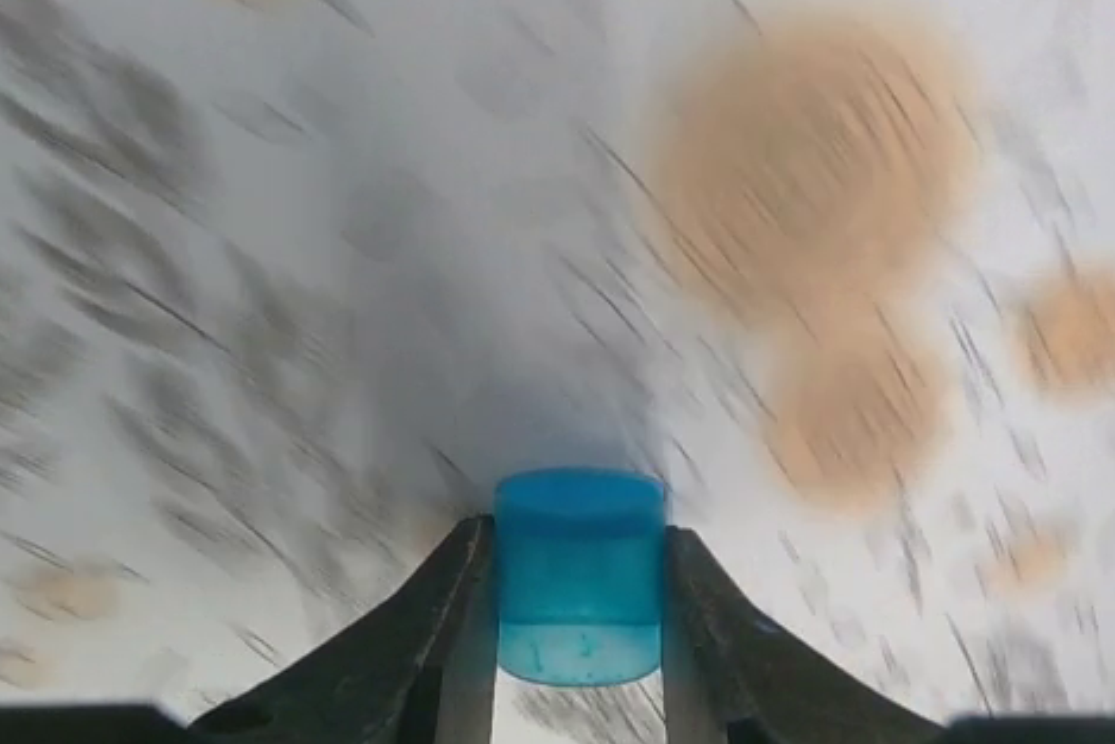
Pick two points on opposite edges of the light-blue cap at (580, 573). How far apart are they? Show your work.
True span ≈ 3.2 cm
Endpoints: (580, 469), (580, 685)
Span in the image = 685 - 469 = 216 px
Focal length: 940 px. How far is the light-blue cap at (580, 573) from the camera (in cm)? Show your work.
Distance = focal length × true span / span in the image = 940 × 3.2 / 216 = 13.9 cm
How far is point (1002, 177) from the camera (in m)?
0.13
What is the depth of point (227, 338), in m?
0.13
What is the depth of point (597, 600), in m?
0.14
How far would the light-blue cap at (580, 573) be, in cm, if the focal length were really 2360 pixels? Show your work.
Distance = focal length × true span / span in the image = 2360 × 3.2 / 216 = 35.0 cm
